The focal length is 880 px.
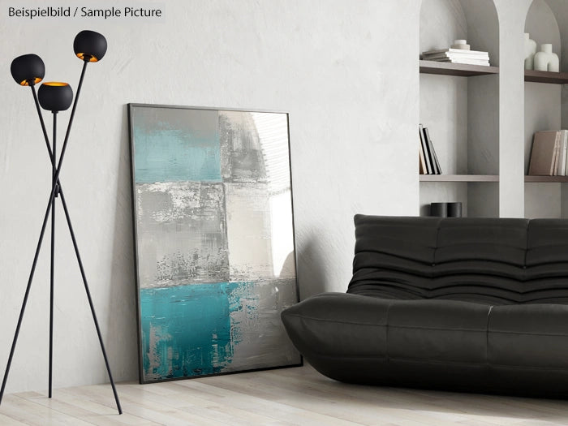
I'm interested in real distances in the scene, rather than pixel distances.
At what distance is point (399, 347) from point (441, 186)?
238 centimetres

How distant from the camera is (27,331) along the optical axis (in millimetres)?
4273

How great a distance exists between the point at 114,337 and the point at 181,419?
1.03 metres

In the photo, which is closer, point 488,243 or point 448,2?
point 488,243

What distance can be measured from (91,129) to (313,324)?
148 centimetres

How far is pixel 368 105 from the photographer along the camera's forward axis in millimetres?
5445

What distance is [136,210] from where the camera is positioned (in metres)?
4.51

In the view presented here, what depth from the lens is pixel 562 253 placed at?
437cm

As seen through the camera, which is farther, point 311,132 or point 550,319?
point 311,132

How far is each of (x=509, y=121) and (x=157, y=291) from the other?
2972mm

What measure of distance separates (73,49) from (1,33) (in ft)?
1.14

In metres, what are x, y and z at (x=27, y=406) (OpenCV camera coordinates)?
(-1.14, 0.86, 3.93)

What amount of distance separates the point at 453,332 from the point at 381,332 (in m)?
0.34

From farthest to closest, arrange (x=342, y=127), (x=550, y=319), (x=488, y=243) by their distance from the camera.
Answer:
(x=342, y=127) > (x=488, y=243) > (x=550, y=319)

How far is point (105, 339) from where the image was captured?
4.51 m

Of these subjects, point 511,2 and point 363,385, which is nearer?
point 363,385

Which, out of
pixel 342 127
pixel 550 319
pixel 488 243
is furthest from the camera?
pixel 342 127

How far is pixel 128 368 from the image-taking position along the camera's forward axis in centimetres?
456

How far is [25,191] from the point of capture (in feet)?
14.0

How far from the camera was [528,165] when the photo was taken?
21.6ft

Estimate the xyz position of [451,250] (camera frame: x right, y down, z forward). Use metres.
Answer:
(0.88, 0.20, 4.62)

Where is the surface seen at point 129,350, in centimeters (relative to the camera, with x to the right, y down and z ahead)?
(-80, 72, 457)

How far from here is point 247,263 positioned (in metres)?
4.84
